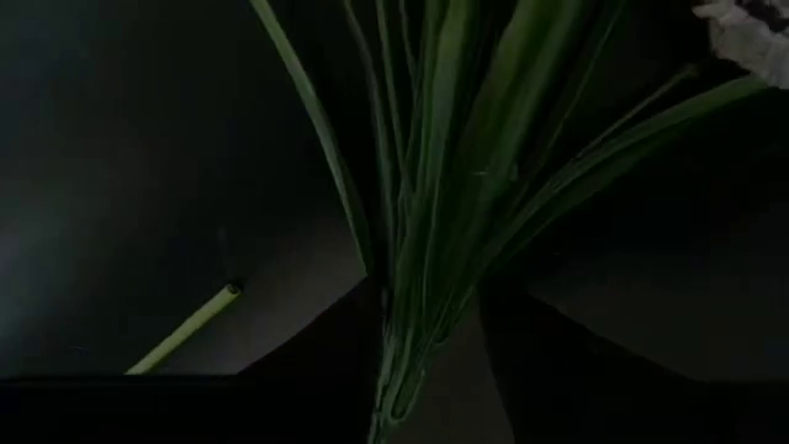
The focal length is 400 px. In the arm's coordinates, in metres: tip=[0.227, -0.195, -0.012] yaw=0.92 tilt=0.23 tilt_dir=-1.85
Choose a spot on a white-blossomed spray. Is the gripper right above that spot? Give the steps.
White-blossomed spray: at (755, 37)
Going straight down, the gripper lands at: (436, 291)
Offset right in the image ≈ 0.052 m
Offset up in the image ≈ 0.064 m
Image right, in the arm's axes = (cos(yaw), sin(yaw)) = (cos(0.92), sin(0.92)) = (0.606, 0.796)
Image up, in the arm's axes = (-sin(yaw), cos(yaw)) = (-0.796, 0.606)
Move = offset right × image right + offset up × image up = 0.052 × (0.606, 0.796) + 0.064 × (-0.796, 0.606) = (-0.019, 0.080) m
Target = tip + move = (0.227, -0.195) + (-0.019, 0.080) = (0.208, -0.115) m
Length of the move = √((-0.019)² + 0.080²) = 0.082 m
Lined up (within 0.02 m)? 0.082 ≥ 0.02, so no
